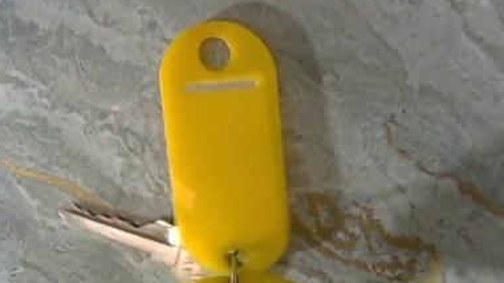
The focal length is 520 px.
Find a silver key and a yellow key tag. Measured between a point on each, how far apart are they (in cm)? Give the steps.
Silver key: at (120, 225), depth ~ 10.9 cm
Yellow key tag: at (222, 142), depth ~ 9.4 cm
Difference in the image plane ~ 2.8 cm
Depth difference = 10.9 - 9.4 = 1.5 cm
Total distance = sqrt(difference in the image plane**2 + depth difference**2) = sqrt(2.8**2 + 1.5**2) = 3.2 cm
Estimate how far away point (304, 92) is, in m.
0.093
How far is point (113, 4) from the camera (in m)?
0.099
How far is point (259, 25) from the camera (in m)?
0.093
